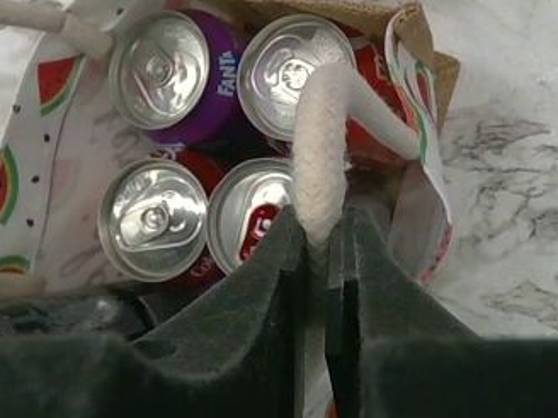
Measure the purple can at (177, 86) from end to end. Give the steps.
Physical size ≈ 6.0 cm
Edges: (176, 12), (179, 147)
Size in pixels = √((179 - 176)² + (147 - 12)²) = 135 px
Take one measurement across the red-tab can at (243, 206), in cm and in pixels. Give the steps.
Physical size ≈ 4.5 cm
Edges: (211, 250), (279, 159)
Size in pixels = √((279 - 211)² + (250 - 159)²) = 114 px
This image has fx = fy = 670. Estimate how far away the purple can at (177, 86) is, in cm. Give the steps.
Distance from the camera = focal length · physical size / size in pixels = 670 · 6.0 / 135 = 29.8 cm
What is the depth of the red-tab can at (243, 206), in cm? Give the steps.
Distance from the camera = focal length · physical size / size in pixels = 670 · 4.5 / 114 = 26.4 cm
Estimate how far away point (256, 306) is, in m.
0.089
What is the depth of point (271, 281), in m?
0.098
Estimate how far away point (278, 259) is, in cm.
10.8
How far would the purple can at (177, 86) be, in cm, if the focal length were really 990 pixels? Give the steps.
Distance from the camera = focal length · physical size / size in pixels = 990 · 6.0 / 135 = 44.0 cm
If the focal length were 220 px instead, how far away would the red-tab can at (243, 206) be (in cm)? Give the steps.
Distance from the camera = focal length · physical size / size in pixels = 220 · 4.5 / 114 = 8.7 cm
